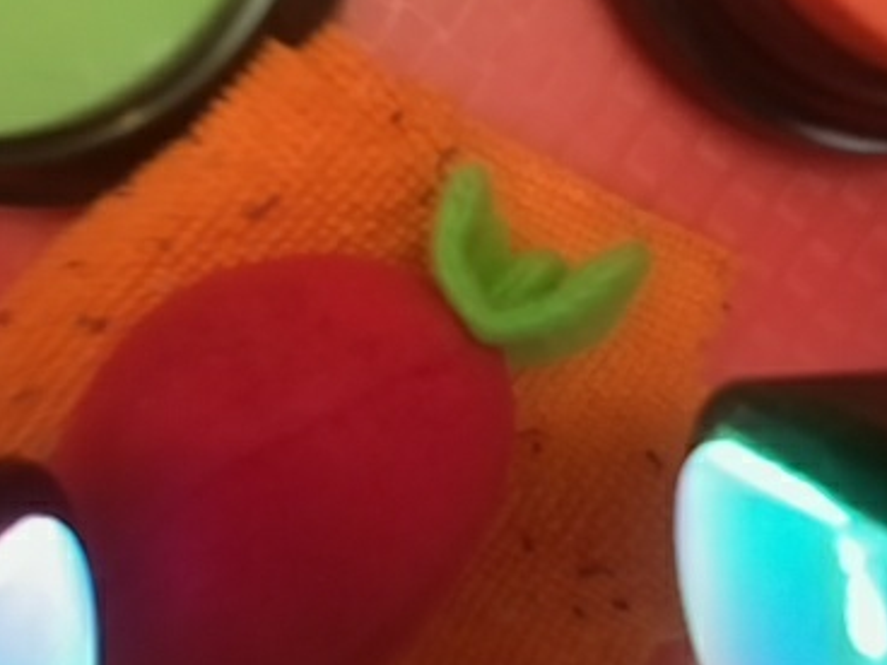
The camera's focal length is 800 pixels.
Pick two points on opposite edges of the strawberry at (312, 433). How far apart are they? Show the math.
Physical size ≈ 4.1 cm
Endpoints: (135, 325), (480, 537)
Size in pixels = √((480 − 135)² + (537 − 325)²) = 405 px
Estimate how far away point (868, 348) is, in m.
0.126
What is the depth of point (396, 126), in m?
0.102
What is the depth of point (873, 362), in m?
0.126
